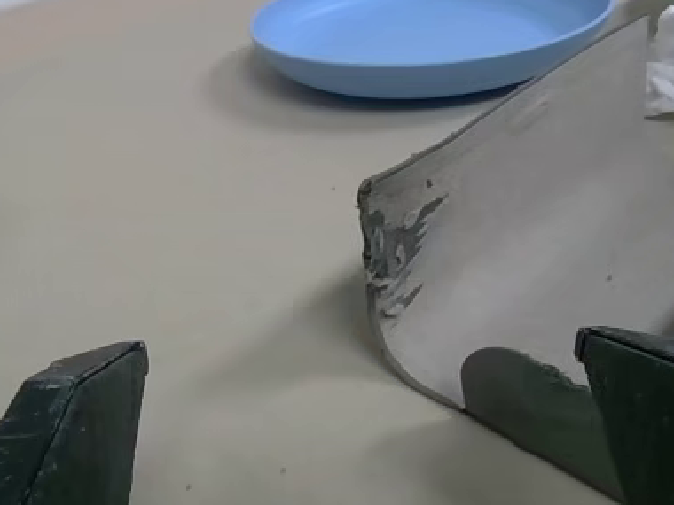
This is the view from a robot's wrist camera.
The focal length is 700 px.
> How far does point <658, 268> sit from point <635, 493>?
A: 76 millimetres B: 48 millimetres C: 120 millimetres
C
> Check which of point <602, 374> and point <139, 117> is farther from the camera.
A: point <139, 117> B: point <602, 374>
A
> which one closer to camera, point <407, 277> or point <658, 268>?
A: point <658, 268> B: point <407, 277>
B
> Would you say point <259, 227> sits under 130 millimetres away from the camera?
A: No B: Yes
A
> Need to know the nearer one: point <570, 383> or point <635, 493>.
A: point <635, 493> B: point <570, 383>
A
